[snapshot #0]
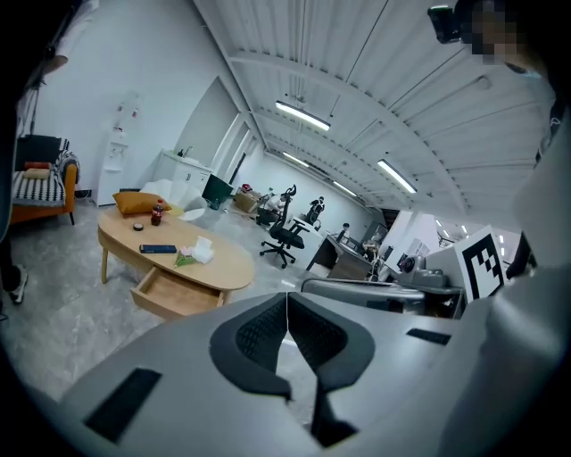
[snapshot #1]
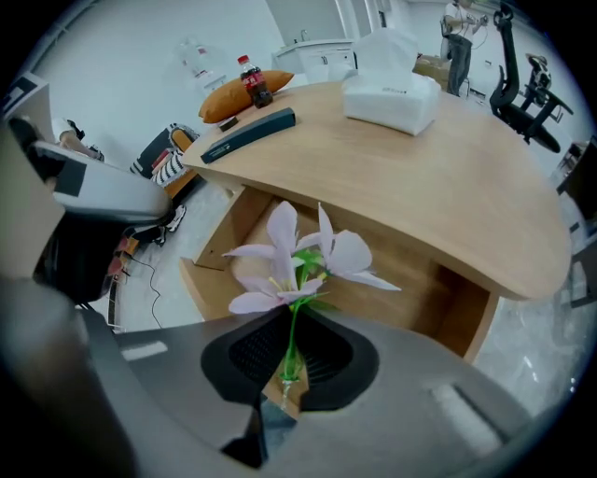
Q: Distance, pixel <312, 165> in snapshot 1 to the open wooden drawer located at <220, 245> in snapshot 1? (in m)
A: 0.19
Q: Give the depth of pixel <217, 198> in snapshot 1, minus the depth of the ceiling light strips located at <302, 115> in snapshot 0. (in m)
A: -1.13
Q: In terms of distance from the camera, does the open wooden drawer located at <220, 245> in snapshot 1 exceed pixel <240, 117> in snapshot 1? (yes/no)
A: no
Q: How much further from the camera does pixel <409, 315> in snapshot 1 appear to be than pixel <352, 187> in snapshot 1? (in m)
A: 0.03
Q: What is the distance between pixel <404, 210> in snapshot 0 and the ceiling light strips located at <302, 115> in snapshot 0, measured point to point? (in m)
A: 4.16
